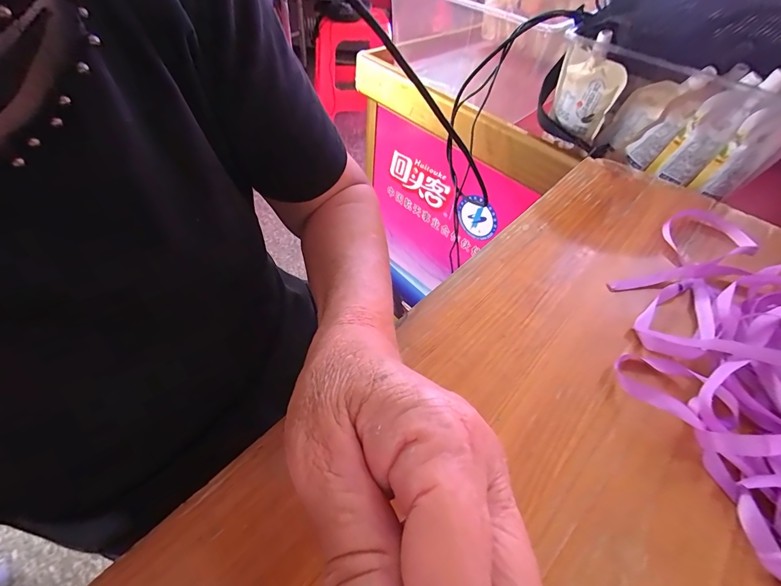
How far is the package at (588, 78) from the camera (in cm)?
48.4
